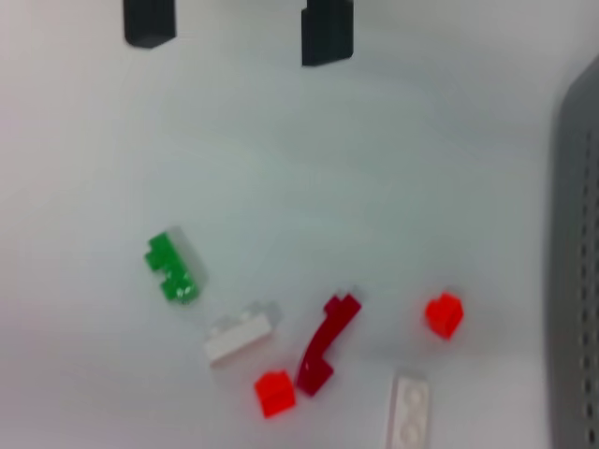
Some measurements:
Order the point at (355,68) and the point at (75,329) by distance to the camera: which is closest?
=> The point at (75,329) is nearer the lens.
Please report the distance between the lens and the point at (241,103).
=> About 12.0 in from the camera.
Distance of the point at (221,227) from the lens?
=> Around 11.0 in.
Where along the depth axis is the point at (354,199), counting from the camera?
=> Roughly 11.6 in.
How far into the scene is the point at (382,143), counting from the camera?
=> The camera is 12.2 in from the point at (382,143).
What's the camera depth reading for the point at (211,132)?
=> I'd say 11.7 in.
